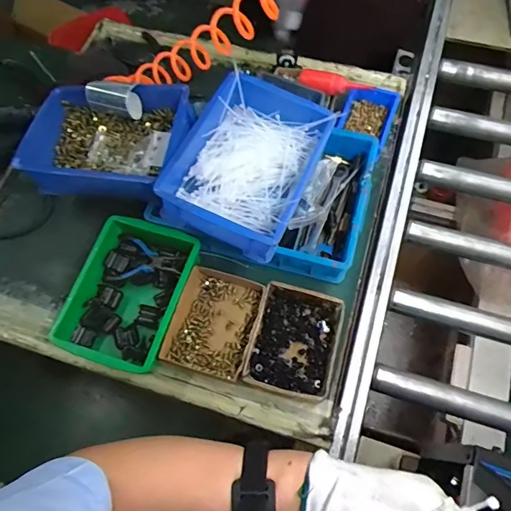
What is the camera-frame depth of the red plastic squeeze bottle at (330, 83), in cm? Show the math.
Edges: (296, 78), (373, 87)
Actual size across the line of sight ≈ 16.0 cm
Apparent size = sqrt((373 - 296)^2 + (87 - 78)^2) = 78 px
Focal length ≈ 420 px
Distance = focal length * actual size / apparent size = 420 * 16.0 / 78 = 86.2 cm
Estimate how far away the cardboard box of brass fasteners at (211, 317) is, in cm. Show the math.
Edges: (229, 274), (197, 371)
Actual size across the line of sight ≈ 17.9 cm
Apparent size = sqrt((229 - 197)^2 + (371 - 274)^2) = 102 px
Distance = focal length * actual size / apparent size = 420 * 17.9 / 102 = 73.7 cm
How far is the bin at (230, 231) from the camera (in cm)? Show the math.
Edges: (277, 87), (206, 235)
Actual size across the line of sight ≈ 28.5 cm
Apparent size = sqrt((277 - 206)^2 + (235 - 87)^2) = 164 px
Distance = focal length * actual size / apparent size = 420 * 28.5 / 164 = 73.0 cm
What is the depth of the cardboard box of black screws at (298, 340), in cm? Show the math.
Edges: (308, 290), (281, 393)
Actual size across the line of sight ≈ 18.3 cm
Apparent size = sqrt((308 - 281)^2 + (393 - 290)^2) = 106 px
Distance = focal length * actual size / apparent size = 420 * 18.3 / 106 = 72.5 cm
